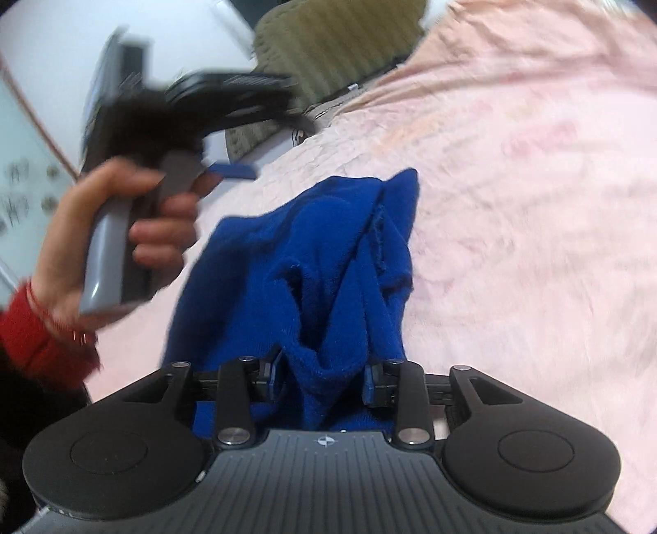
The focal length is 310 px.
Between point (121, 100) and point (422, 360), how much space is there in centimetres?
23.7

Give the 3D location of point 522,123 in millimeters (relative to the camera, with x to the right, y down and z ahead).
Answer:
(194, -148, 226)

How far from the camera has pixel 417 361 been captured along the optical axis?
0.474 ft

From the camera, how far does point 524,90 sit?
0.863 ft

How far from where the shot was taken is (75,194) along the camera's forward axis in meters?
0.141

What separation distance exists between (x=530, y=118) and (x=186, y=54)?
1581 mm

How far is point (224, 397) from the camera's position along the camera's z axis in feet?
0.237

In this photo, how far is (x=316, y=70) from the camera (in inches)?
48.87

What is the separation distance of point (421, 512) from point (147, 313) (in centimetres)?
53.0

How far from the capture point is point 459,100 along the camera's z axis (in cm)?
34.3

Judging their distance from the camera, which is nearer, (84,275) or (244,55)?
(84,275)

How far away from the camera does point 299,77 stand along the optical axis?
1.248 metres

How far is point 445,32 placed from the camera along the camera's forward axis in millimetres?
502

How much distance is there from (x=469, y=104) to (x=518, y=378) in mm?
353

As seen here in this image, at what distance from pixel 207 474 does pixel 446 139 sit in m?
0.340

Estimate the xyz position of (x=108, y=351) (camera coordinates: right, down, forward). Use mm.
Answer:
(-403, 141, 456)

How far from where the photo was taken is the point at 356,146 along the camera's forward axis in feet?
1.411

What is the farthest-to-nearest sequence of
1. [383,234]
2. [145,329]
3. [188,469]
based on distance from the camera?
1. [145,329]
2. [383,234]
3. [188,469]

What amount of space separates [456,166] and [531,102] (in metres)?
0.144

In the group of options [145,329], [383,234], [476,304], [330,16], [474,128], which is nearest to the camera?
[476,304]

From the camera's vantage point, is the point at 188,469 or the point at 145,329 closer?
the point at 188,469

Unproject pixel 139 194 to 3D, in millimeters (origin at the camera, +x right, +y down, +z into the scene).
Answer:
(-124, -54, 174)

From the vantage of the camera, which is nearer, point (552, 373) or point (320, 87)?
point (552, 373)
